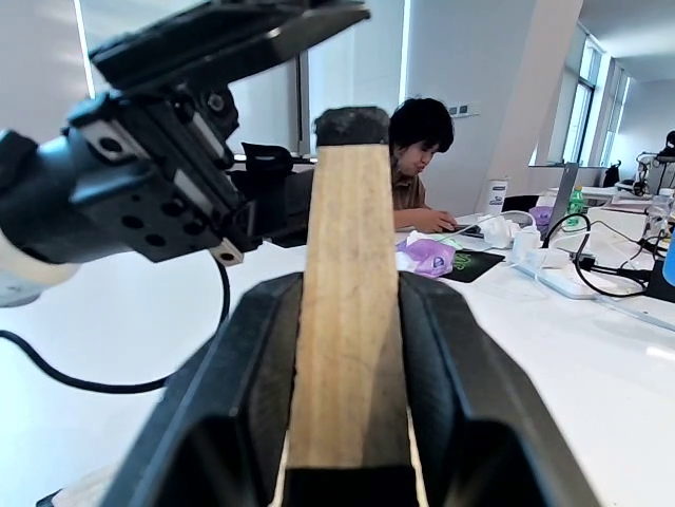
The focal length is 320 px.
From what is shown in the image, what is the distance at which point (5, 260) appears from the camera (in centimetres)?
15.3

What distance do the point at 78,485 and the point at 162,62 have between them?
263 millimetres

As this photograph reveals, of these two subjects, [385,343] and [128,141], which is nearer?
[385,343]

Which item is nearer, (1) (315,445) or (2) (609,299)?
(1) (315,445)

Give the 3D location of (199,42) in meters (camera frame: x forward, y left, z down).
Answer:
(0.104, 0.046, -0.074)

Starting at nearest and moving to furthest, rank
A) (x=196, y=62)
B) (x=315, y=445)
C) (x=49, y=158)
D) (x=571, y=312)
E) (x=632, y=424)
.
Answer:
(x=315, y=445) < (x=196, y=62) < (x=49, y=158) < (x=632, y=424) < (x=571, y=312)

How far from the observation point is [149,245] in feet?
0.50

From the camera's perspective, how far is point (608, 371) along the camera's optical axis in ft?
1.23

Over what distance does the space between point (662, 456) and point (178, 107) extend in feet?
1.39

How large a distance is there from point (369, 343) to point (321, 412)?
20mm

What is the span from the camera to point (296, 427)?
0.07 meters

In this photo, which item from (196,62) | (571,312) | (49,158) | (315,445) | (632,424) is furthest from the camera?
(571,312)

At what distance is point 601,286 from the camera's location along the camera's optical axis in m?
0.60

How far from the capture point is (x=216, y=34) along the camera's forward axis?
10.3 cm

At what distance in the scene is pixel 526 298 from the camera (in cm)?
58.1

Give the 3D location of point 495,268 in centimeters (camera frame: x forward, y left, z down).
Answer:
(74.6, -35.7, -0.1)

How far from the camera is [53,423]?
0.28 meters

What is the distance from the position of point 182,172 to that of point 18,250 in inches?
3.81

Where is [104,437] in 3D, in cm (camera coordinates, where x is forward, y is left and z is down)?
(27.0, 20.0, 14.2)

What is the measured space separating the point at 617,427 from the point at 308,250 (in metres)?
0.36

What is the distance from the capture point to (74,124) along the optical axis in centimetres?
12.7

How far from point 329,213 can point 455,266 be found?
70.2cm
